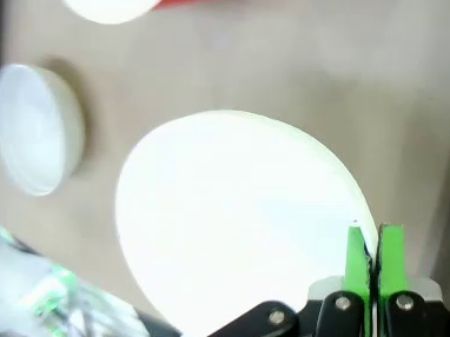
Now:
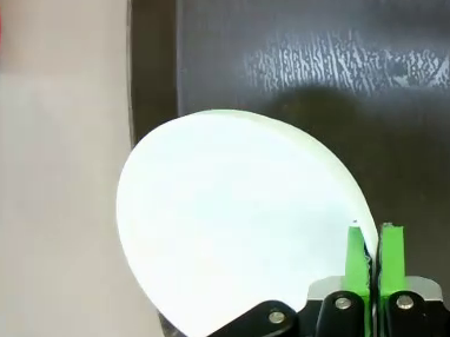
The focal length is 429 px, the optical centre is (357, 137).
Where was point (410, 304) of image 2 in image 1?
on the gripper
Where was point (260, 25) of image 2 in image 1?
out of view
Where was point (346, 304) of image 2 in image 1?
on the gripper
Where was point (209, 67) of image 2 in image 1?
out of view
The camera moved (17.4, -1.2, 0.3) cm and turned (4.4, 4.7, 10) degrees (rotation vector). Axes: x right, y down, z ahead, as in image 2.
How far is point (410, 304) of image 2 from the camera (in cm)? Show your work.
In image 1: it moves with the camera, so can't triangulate
Depth ≈ 10.2 cm
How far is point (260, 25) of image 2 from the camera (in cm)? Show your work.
In image 1: out of view, so can't triangulate
Depth ≈ 22.4 cm
